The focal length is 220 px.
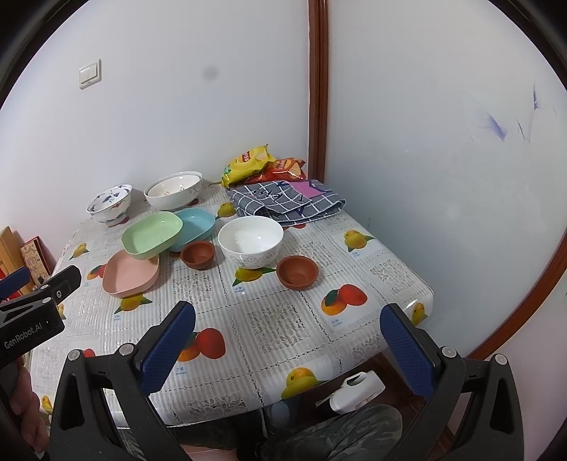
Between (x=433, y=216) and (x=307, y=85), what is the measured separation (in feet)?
2.097

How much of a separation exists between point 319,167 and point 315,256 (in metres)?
0.529

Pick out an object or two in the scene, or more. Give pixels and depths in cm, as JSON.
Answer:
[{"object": "green plate", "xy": [152, 238], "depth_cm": 42.7}]

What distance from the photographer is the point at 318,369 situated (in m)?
0.263

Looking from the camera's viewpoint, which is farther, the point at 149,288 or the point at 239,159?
the point at 239,159

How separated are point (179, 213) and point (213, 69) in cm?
49.3

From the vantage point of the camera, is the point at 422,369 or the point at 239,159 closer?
the point at 422,369

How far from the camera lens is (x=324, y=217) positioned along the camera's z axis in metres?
0.542

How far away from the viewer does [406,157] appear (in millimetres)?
475

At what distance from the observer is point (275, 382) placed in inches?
9.70

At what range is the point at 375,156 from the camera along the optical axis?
0.576 metres

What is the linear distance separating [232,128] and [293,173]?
11.09 inches

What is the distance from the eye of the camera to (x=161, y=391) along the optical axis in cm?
21.1

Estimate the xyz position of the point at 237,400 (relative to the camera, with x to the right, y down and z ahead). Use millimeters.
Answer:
(-66, 206, 223)

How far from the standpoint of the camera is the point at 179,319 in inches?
3.53

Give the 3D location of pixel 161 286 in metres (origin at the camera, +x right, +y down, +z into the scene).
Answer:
(-0.245, 0.086, 0.364)

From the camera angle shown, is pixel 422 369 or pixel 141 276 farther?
pixel 141 276

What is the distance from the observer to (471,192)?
1.087 feet
